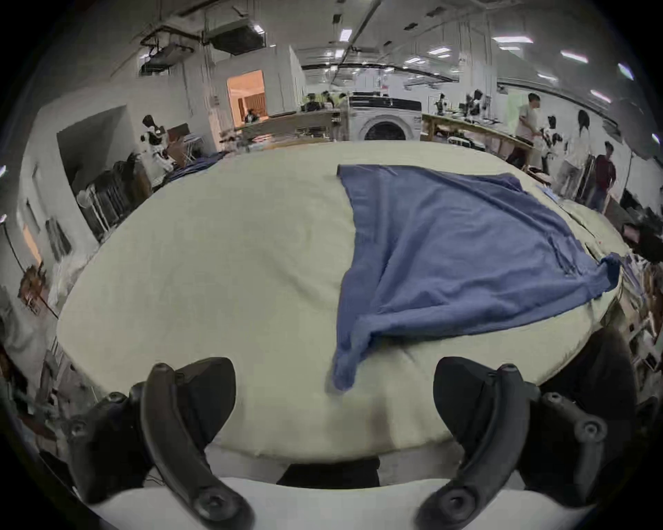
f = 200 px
The spot at [410, 100]: more than 0.6 m from the lens or not? Reply YES or NO.
Answer:
YES
How far are the spot at [456, 192] and the spot at [410, 100] from each other?
Answer:
The spot at [456, 192] and the spot at [410, 100] are 1.311 m apart.
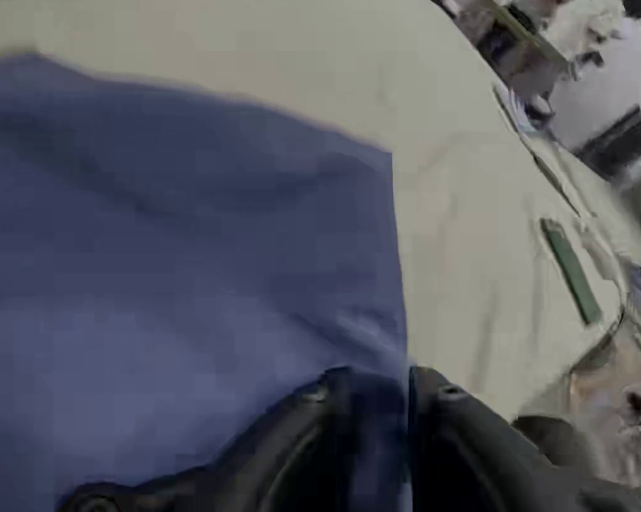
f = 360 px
The spot at [423, 233]: more than 0.6 m from the lens or not? Reply YES or NO.
Answer:
NO
How far are the spot at [611, 272] and the spot at [423, 233] from each other?
Answer:
The spot at [611, 272] and the spot at [423, 233] are 0.505 m apart.
